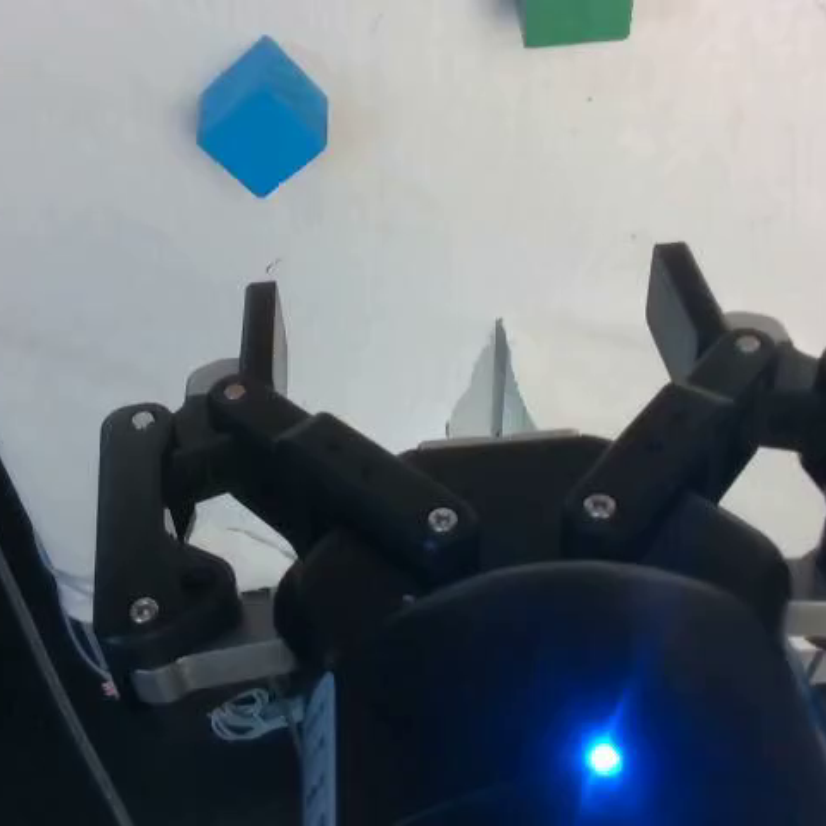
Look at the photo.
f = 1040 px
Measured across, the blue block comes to 2.6 inches.
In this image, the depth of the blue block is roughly 20.9 inches.
